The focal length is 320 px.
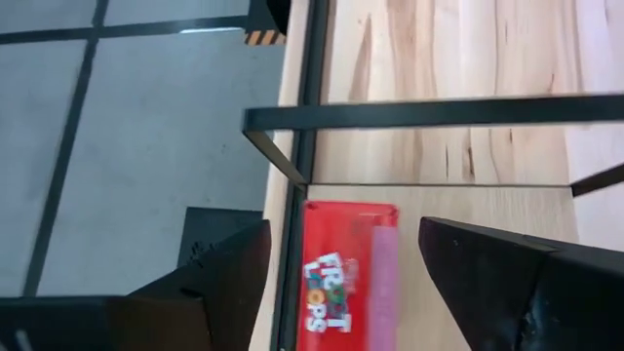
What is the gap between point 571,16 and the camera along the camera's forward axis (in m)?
0.31

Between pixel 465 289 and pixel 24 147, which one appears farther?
pixel 24 147

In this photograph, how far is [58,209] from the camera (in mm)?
1358

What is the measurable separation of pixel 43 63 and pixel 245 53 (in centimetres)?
109.7

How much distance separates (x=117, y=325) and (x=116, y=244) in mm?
1476

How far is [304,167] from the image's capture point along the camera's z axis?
0.30m

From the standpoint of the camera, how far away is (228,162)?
1278mm

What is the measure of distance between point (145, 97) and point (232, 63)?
433mm

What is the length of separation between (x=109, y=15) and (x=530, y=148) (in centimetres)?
202.1

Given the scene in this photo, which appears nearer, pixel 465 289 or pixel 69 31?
pixel 465 289

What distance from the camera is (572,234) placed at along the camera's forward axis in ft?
0.73

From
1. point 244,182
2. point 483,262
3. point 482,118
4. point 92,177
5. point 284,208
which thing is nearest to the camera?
point 483,262

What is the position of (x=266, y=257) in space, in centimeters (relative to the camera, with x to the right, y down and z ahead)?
(-1.5, 2.5, 10.1)

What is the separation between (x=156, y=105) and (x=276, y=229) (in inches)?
54.16

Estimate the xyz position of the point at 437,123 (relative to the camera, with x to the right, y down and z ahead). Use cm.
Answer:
(5.0, -2.3, 12.9)

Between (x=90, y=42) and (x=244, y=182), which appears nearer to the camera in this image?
(x=244, y=182)

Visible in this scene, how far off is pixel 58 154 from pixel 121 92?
0.40 meters

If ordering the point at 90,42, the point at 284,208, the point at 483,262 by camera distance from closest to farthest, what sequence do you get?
the point at 483,262 → the point at 284,208 → the point at 90,42

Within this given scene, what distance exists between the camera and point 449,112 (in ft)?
0.42

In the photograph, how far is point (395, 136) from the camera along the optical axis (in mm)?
309

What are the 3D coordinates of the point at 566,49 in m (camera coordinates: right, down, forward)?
(0.243, -0.125, 0.301)

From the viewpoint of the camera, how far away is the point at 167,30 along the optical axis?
5.022 ft

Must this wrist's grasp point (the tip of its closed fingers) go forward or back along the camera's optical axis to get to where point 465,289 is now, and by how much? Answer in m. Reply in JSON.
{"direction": "back", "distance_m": 0.029}

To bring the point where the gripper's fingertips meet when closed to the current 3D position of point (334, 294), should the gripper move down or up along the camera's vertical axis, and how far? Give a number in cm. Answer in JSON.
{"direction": "down", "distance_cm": 2.6}

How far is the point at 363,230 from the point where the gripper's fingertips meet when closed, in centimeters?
2.3

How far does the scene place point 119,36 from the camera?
1570 millimetres

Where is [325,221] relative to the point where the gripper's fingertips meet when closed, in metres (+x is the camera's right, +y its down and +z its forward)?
(-0.006, -0.001, 0.024)
